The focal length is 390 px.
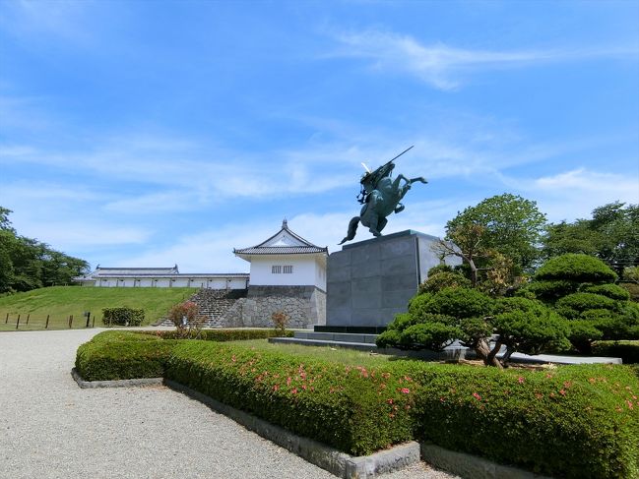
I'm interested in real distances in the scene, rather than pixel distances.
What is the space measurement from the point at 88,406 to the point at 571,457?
279 inches

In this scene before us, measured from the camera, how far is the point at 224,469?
401 cm

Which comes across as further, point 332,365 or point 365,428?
point 332,365

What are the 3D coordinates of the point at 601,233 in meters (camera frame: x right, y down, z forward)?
(27.04, -0.55, 37.03)

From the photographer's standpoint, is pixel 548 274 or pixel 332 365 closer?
pixel 332 365

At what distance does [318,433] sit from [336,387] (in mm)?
525

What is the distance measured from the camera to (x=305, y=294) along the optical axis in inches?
1239

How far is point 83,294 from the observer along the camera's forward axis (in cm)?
3750

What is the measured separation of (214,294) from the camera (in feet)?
117

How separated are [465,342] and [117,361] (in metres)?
7.26

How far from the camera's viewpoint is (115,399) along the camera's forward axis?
23.6 feet

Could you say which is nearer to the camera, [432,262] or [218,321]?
[432,262]

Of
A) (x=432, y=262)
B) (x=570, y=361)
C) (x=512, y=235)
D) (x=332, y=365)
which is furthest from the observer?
(x=512, y=235)

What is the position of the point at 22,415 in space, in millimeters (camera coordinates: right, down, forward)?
(-4692, 2785, 6075)

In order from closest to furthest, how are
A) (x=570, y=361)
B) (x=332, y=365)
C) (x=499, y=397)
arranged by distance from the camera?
(x=499, y=397) < (x=332, y=365) < (x=570, y=361)

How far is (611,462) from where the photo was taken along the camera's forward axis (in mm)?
2937

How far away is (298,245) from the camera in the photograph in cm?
3312

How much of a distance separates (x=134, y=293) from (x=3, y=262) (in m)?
14.0

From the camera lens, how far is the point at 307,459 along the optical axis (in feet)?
13.9

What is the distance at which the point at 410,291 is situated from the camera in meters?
10.8

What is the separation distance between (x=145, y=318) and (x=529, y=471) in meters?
32.3

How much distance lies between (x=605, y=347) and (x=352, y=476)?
12.2m

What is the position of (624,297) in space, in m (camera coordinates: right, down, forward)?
(8.88, 1.70, 11.22)
